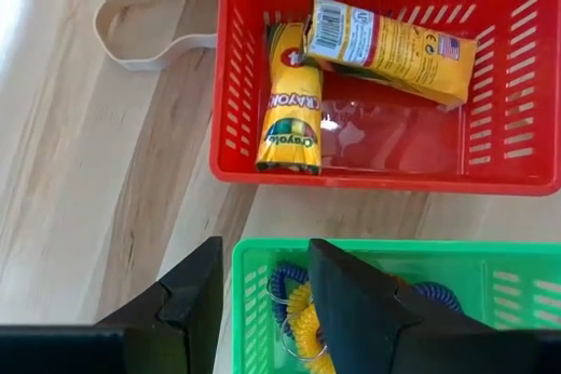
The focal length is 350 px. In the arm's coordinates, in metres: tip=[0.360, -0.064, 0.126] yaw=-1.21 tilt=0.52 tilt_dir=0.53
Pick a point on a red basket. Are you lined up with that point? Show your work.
Red basket: pixel (230, 97)
Going straight down, the gripper lands at: (266, 257)
Gap right in the image: about -0.017 m
Gap up in the image: about 0.081 m
Image right, in the arm's axes = (cos(yaw), sin(yaw)) = (cos(-1.21), sin(-1.21)) = (0.353, -0.936)
Image up, in the arm's axes = (-sin(yaw), cos(yaw)) = (0.936, 0.353)
Move = gap right * image right + gap up * image up = -0.017 * (0.353, -0.936) + 0.081 * (0.936, 0.353) = (0.070, 0.045) m
Target = tip + move = (0.360, -0.064) + (0.070, 0.045) = (0.430, -0.019) m
Distance to move = sqrt(0.070^2 + 0.045^2) = 0.083 m
Lined up (within 0.02 m)? 0.083 >= 0.02, so no
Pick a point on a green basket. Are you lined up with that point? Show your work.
Green basket: pixel (509, 265)
Going straight down, the gripper lands at: (266, 257)
Gap right in the image: about 0.124 m
Gap up in the image: about -0.005 m
Image right, in the arm's axes = (cos(yaw), sin(yaw)) = (cos(-1.21), sin(-1.21)) = (0.353, -0.936)
Image up, in the arm's axes = (-sin(yaw), cos(yaw)) = (0.936, 0.353)
Move = gap right * image right + gap up * image up = 0.124 * (0.353, -0.936) + (-0.005) * (0.936, 0.353) = (0.039, -0.118) m
Target = tip + move = (0.360, -0.064) + (0.039, -0.118) = (0.399, -0.182) m
Distance to move = sqrt(0.039^2 + (-0.118)^2) = 0.124 m
Lined up (within 0.02 m)? 0.124 >= 0.02, so no
